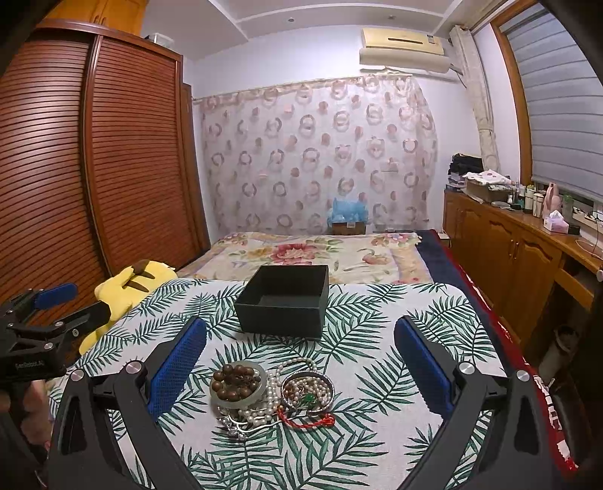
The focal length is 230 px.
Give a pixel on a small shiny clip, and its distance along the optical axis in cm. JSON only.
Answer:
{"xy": [236, 430], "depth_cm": 18.4}

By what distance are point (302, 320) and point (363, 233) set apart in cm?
177.1

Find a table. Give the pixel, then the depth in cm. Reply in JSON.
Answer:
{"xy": [433, 302], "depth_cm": 35.4}

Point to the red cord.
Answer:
[309,422]

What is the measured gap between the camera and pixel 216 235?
8.139 ft

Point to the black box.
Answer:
(283, 302)

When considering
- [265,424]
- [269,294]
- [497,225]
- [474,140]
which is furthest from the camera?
[474,140]

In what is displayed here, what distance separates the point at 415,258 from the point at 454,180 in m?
1.23

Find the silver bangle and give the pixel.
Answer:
[308,388]

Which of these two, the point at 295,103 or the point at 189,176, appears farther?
the point at 295,103

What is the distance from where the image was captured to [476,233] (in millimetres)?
1377

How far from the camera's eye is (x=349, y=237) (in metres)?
1.49

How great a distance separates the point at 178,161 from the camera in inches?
47.50

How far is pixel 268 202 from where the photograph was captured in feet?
7.38

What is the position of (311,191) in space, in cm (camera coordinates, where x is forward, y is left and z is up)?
(215.5, -10.6, 59.5)

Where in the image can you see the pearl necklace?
(270,392)

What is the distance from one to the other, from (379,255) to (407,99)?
1.60 m

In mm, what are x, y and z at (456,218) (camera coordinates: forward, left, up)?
(1693, -1378, 316)

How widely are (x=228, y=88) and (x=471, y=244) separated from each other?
2668 millimetres

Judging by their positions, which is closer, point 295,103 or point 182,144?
point 182,144

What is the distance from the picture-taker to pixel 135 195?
35.26 inches

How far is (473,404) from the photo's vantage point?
4.4cm

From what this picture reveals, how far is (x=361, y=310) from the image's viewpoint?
37.1 cm
